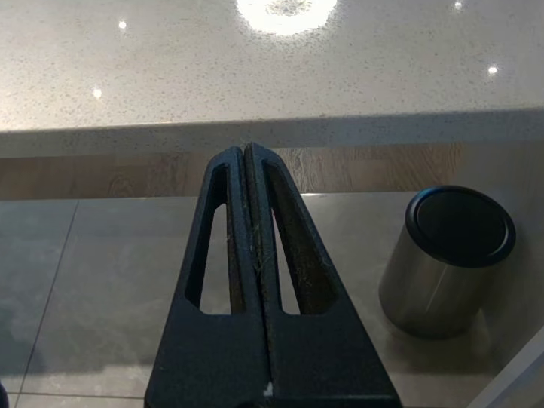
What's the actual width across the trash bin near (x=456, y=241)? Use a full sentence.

Width-wise, the trash bin near (x=456, y=241) comes in at 195 mm.

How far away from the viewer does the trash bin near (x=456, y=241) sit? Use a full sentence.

The range from the camera to the trash bin near (x=456, y=241) is 933 mm.

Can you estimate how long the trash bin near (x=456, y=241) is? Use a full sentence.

End to end, the trash bin near (x=456, y=241) spans about 355 mm.

